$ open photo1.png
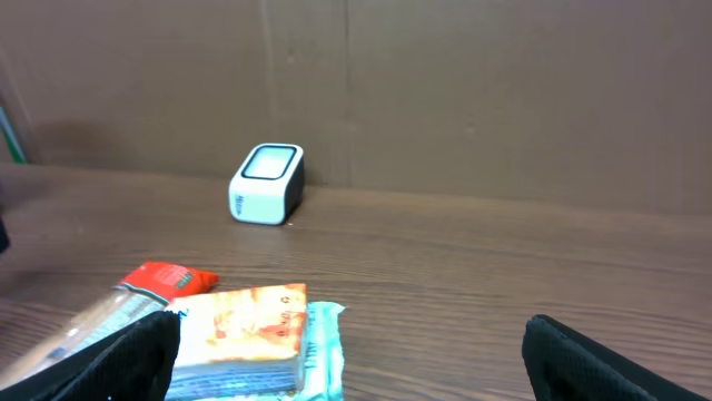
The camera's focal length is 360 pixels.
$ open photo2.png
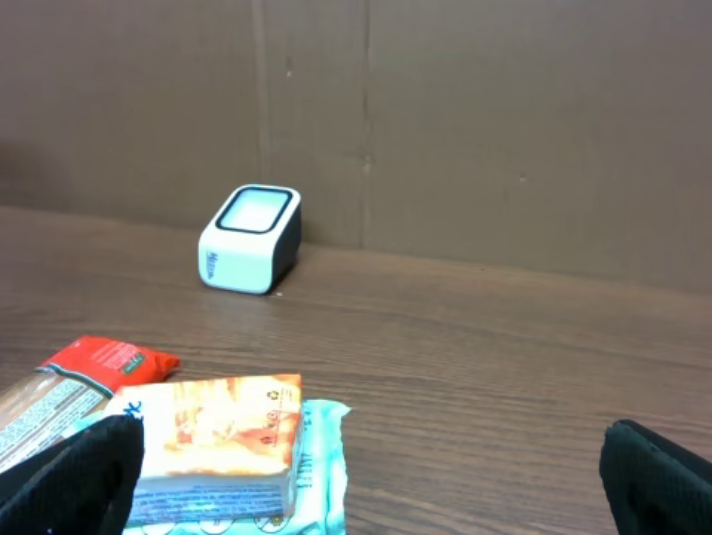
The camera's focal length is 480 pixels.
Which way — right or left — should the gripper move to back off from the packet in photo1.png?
right
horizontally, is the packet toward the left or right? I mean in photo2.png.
left
